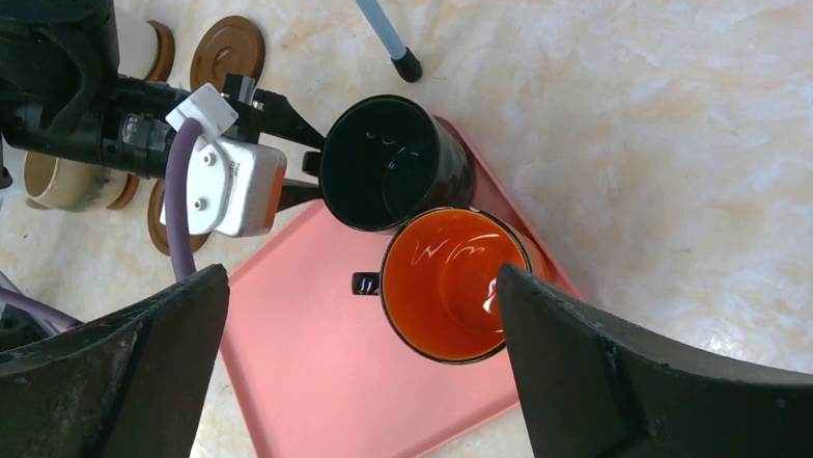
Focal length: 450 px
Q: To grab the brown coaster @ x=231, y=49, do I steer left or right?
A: Left.
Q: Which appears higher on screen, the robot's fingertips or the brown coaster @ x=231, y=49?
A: The brown coaster @ x=231, y=49.
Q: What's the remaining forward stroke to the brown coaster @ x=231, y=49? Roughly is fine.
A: Around 38 centimetres.
